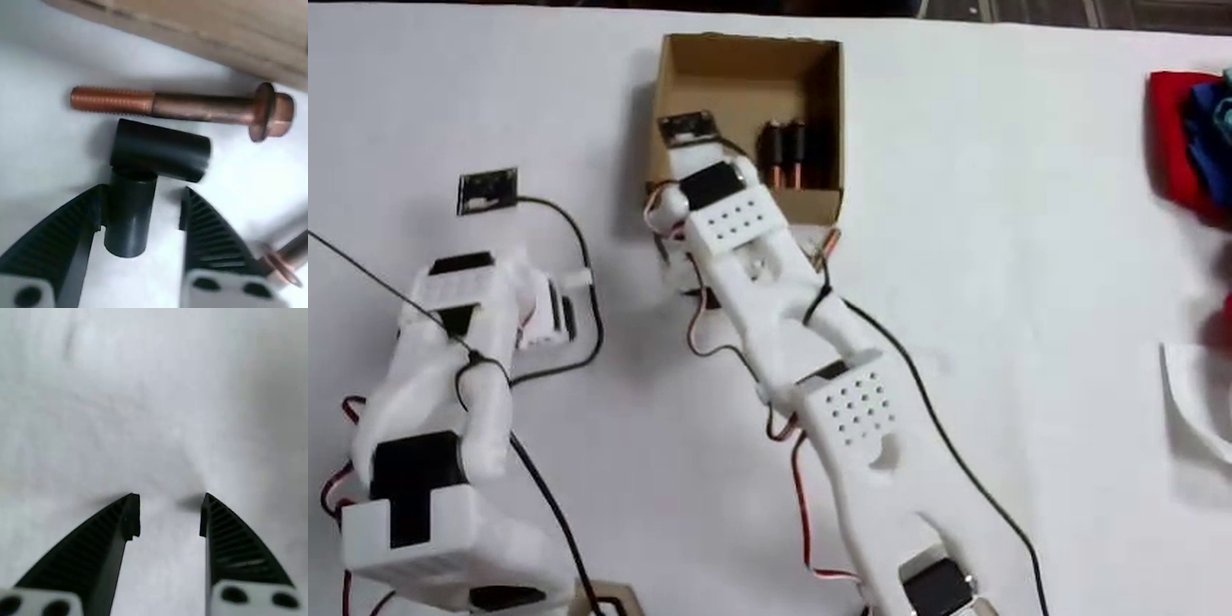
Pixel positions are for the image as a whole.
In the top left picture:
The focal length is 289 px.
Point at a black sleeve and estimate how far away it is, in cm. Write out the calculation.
Pixel: (129, 221)
Endpoints: (108, 211), (150, 216)
Span in the image = sqrt((150 - 108)^2 + (216 - 211)^2) = 42 px
True span: about 2.0 cm
Depth = focal length * true span / span in the image = 289 * 2.0 / 42 = 13.8 cm
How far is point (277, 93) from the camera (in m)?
0.103
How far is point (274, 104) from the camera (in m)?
0.102
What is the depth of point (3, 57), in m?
0.112
